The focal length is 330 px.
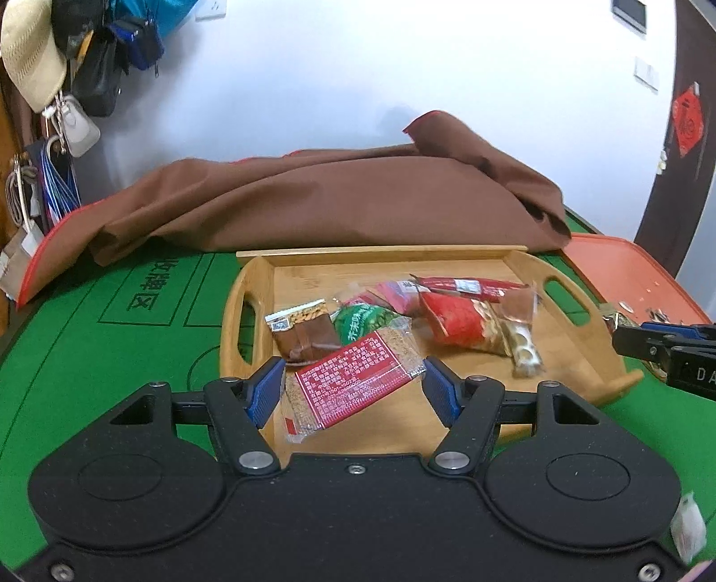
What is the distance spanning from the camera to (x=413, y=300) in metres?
0.289

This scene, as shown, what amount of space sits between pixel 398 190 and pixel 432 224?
0.071 meters

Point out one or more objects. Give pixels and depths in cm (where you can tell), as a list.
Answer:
- brown packet [307,331]: 26.3 cm
- wooden tray [251,286]: 30.0 cm
- small clear pack [521,344]
- fat red bag [463,324]: 25.5 cm
- green bench [90,358]: 23.9 cm
- red snack bar [353,387]: 14.4 cm

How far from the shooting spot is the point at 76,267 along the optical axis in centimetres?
35.1

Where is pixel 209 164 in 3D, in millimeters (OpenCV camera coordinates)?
(-206, -165, 415)

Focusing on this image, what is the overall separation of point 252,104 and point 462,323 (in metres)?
0.806

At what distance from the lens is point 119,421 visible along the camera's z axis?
6.9 cm

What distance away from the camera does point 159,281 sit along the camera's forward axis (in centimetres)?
34.7

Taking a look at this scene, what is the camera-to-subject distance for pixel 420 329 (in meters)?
0.297

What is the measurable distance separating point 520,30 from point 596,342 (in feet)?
3.020

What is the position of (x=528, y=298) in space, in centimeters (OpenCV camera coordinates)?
(16.6, 1.6, 29.2)

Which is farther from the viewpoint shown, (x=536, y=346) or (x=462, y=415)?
(x=536, y=346)

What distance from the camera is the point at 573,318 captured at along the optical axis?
343 millimetres

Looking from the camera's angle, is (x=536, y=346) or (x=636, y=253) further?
(x=636, y=253)

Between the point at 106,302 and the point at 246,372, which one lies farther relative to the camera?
the point at 106,302

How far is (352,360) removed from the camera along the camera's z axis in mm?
154

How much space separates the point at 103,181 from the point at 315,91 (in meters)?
0.730

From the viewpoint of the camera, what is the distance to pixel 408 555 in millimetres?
37
